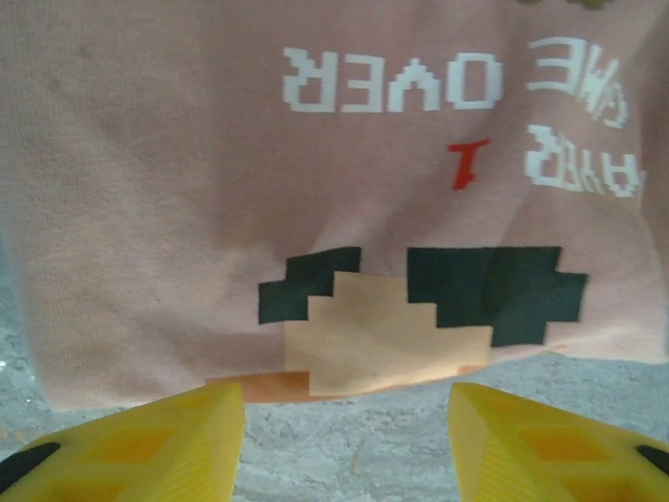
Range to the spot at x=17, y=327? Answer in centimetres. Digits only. 10.4
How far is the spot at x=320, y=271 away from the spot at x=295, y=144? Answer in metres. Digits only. 0.033
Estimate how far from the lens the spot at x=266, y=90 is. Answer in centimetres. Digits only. 9.2
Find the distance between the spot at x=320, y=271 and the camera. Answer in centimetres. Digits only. 10.9
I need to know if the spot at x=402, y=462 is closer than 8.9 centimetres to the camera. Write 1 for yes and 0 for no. 0
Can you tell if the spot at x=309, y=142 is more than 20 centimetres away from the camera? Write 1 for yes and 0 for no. 0
